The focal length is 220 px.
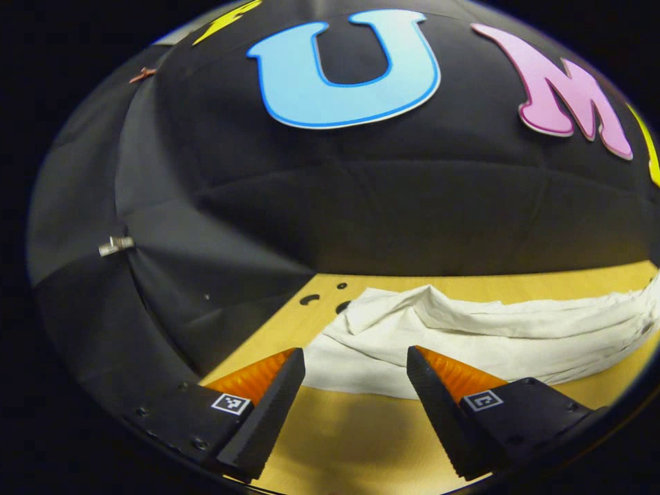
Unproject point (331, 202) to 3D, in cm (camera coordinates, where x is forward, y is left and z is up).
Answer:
(37.7, -0.1, 8.9)

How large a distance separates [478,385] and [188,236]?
580mm

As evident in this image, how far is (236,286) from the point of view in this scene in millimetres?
529

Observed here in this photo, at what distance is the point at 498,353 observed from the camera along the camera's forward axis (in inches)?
7.18

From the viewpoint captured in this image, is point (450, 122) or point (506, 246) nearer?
point (450, 122)

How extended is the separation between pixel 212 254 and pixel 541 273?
768 millimetres

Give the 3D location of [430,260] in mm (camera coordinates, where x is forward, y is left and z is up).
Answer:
(394, -193, -29)

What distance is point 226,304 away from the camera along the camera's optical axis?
53.0cm

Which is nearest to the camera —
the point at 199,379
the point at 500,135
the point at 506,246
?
the point at 500,135

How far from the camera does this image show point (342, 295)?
1.440ft

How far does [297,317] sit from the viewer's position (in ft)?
1.279

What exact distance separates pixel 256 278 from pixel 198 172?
32.8 centimetres

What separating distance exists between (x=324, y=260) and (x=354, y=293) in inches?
4.35

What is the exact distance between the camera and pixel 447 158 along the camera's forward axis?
0.260 meters

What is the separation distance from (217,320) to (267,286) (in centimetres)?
18.6

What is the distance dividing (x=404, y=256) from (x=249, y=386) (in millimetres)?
380

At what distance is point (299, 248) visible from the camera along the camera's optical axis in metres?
0.485

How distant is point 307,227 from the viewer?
43.3 centimetres

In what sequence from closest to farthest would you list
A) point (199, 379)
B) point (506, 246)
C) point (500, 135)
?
1. point (500, 135)
2. point (506, 246)
3. point (199, 379)

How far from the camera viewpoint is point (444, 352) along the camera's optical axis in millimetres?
222

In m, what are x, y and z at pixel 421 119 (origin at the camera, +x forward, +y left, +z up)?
(0.237, -0.120, 0.203)

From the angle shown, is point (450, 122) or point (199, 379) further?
point (199, 379)

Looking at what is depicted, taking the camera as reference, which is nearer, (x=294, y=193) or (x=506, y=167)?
(x=506, y=167)
